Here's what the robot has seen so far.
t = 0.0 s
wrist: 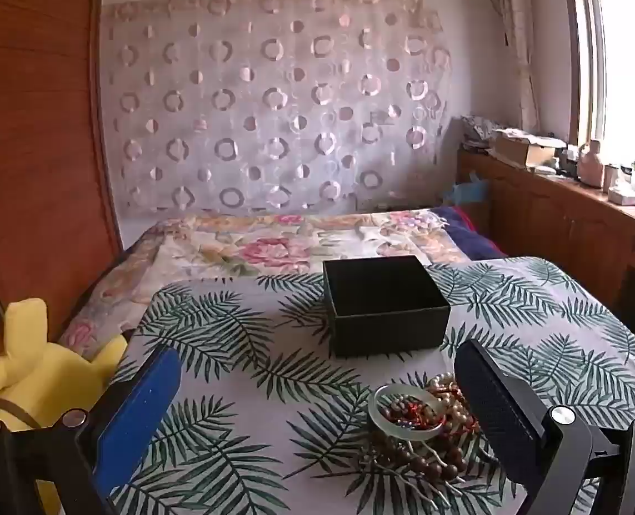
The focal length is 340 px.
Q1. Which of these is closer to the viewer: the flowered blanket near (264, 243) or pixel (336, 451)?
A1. pixel (336, 451)

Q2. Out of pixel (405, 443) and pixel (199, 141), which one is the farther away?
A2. pixel (199, 141)

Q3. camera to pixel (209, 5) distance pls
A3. approx. 1.64 m

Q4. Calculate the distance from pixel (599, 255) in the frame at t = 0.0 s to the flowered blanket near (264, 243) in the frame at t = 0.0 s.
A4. approx. 1.46 m

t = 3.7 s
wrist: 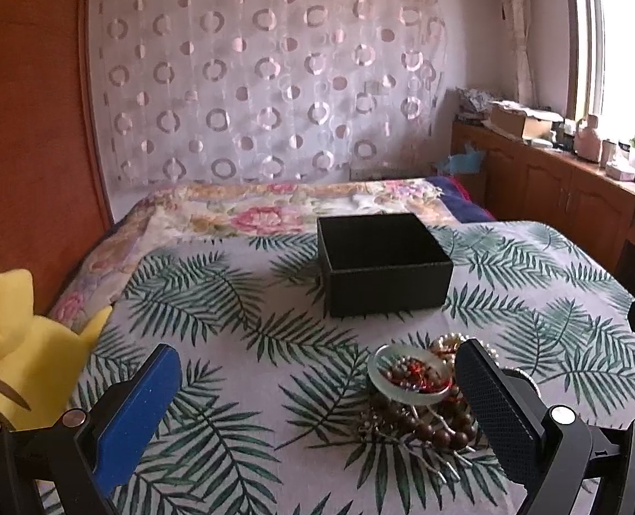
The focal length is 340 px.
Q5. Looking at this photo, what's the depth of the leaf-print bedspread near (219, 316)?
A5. approx. 0.35 m

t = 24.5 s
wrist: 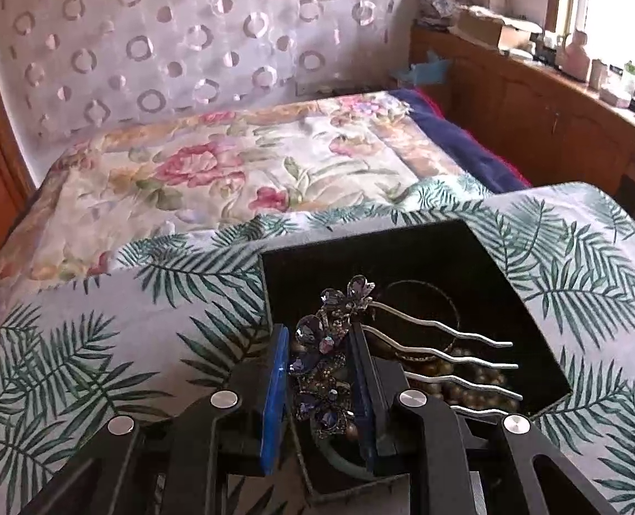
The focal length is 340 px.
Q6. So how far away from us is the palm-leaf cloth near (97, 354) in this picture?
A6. approx. 0.20 m

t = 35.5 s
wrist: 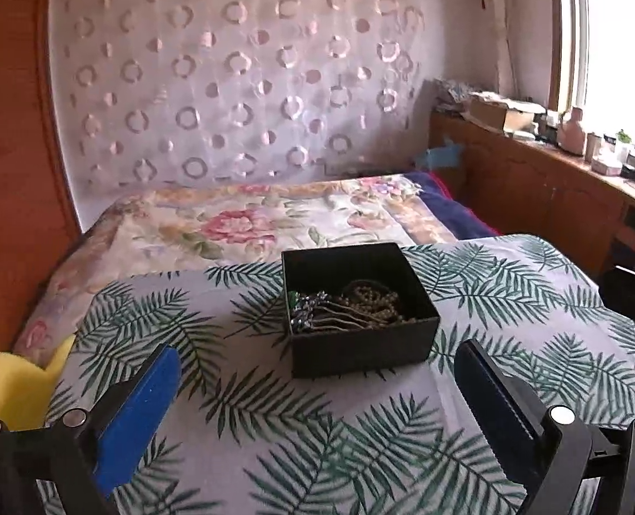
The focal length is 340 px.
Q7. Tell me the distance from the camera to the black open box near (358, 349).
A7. approx. 0.28 m

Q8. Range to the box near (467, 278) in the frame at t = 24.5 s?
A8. approx. 0.20 m

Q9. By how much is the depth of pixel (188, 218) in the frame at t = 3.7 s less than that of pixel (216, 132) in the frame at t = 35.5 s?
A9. 0.70 m

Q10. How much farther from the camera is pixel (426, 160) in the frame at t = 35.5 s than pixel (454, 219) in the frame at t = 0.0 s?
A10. 0.30 m

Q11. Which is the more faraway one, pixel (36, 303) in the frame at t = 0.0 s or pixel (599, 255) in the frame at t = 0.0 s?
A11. pixel (599, 255) in the frame at t = 0.0 s

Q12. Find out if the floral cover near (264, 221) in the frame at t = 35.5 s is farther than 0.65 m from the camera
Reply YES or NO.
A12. YES

